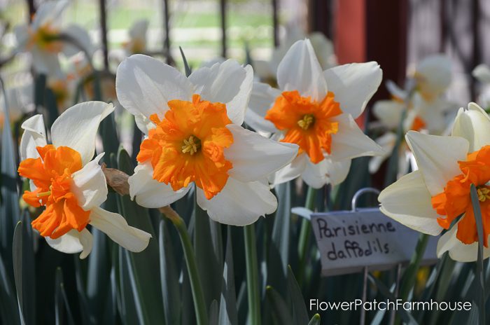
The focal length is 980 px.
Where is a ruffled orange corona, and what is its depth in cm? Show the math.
Pixel: (190, 145)
Edges: (185, 185), (194, 94)
Size in the image = sqrt((194 - 185)**2 + (185 - 94)**2) = 91 px
Real size ~ 4.5 cm
Depth = focal length * real size / size in the image = 980 * 4.5 / 91 = 48.5 cm
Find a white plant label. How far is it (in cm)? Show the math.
Pixel: (365, 241)
Edges: (316, 236), (435, 247)
Size in the image = sqrt((435 - 316)**2 + (247 - 236)**2) = 120 px
Real size ~ 7.1 cm
Depth = focal length * real size / size in the image = 980 * 7.1 / 120 = 58.0 cm
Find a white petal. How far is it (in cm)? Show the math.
Pixel: (239, 202)
Edges: (199, 206), (276, 199)
Size in the image = sqrt((276 - 199)**2 + (206 - 199)**2) = 77 px
Real size ~ 3.9 cm
Depth = focal length * real size / size in the image = 980 * 3.9 / 77 = 49.6 cm
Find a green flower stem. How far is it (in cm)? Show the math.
Pixel: (305, 234)
Edges: (299, 284), (311, 187)
Size in the image = sqrt((311 - 299)**2 + (284 - 187)**2) = 98 px
Real size ~ 6.1 cm
Depth = focal length * real size / size in the image = 980 * 6.1 / 98 = 61.0 cm
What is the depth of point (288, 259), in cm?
62.2
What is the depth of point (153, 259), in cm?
56.8
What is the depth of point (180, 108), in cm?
48.0
